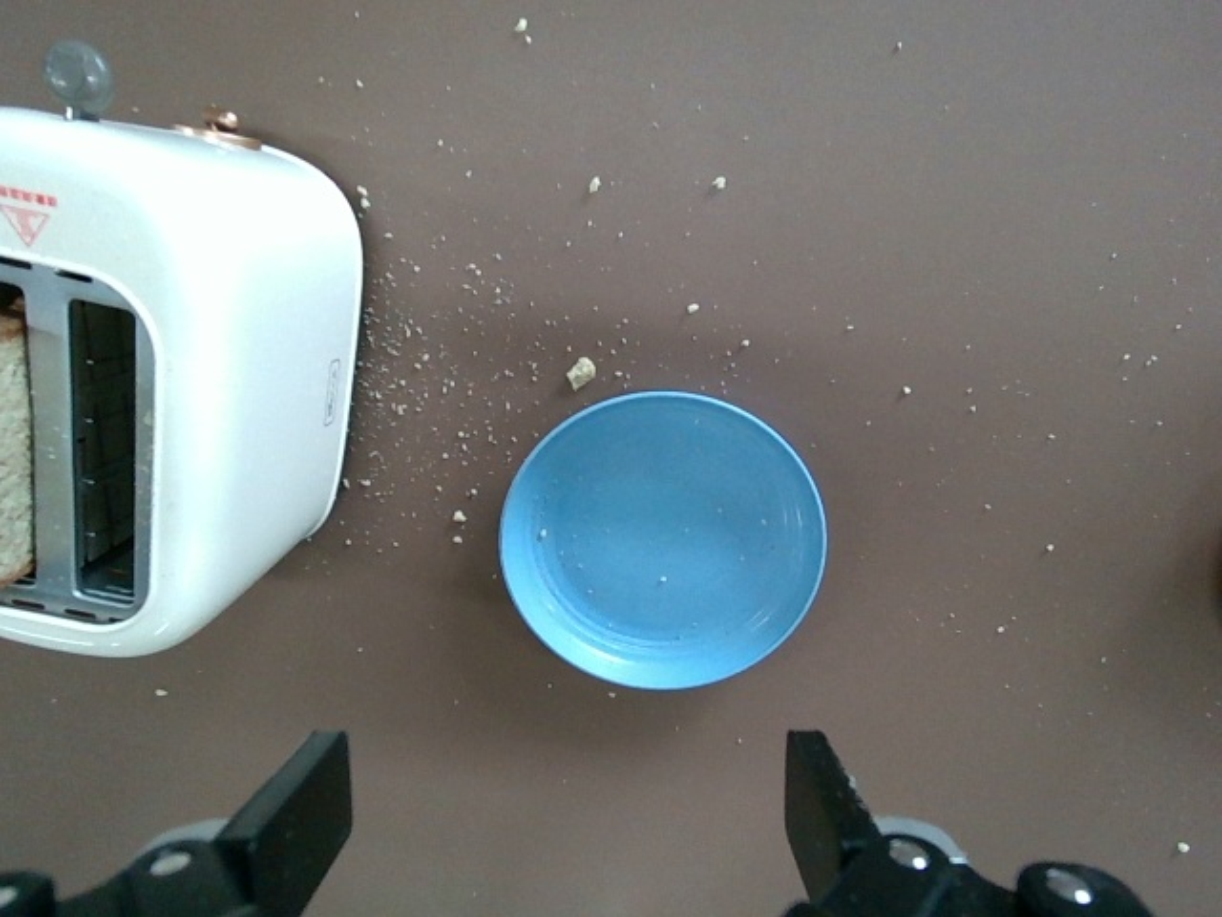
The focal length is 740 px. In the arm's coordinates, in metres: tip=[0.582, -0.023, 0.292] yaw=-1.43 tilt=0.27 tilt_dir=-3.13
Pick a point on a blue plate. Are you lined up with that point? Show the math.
Blue plate: at (663, 530)
Spot straight below the gripper: (615, 409)
Error right in the picture ≈ 0.028 m
Error up in the picture ≈ -0.082 m
Picture right, in the arm's axes = (cos(yaw), sin(yaw)) = (cos(-1.43), sin(-1.43)) = (0.140, -0.990)
Picture up, in the arm's axes = (-sin(yaw), cos(yaw)) = (0.990, 0.140)
Move = error right × picture right + error up × picture up = 0.028 × (0.140, -0.990) + (-0.082) × (0.990, 0.140) = (-0.077, -0.039) m
Target = tip + move = (0.582, -0.023) + (-0.077, -0.039) = (0.505, -0.062) m
Length of the move = √((-0.077)² + (-0.039)²) = 0.086 m
Lined up (within 0.02 m)? 0.086 ≥ 0.02, so no
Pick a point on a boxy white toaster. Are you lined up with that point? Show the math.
Boxy white toaster: at (180, 262)
Spot straight below the gripper: (615, 409)
Error right in the picture ≈ -0.152 m
Error up in the picture ≈ 0.095 m
Picture right, in the arm's axes = (cos(yaw), sin(yaw)) = (cos(-1.43), sin(-1.43)) = (0.140, -0.990)
Picture up, in the arm's axes = (-sin(yaw), cos(yaw)) = (0.990, 0.140)
Move = error right × picture right + error up × picture up = -0.152 × (0.140, -0.990) + 0.095 × (0.990, 0.140) = (0.073, 0.164) m
Target = tip + move = (0.582, -0.023) + (0.073, 0.164) = (0.655, 0.141) m
Length of the move = √(0.073² + 0.164²) = 0.180 m
Lined up (within 0.02 m)? 0.180 ≥ 0.02, so no
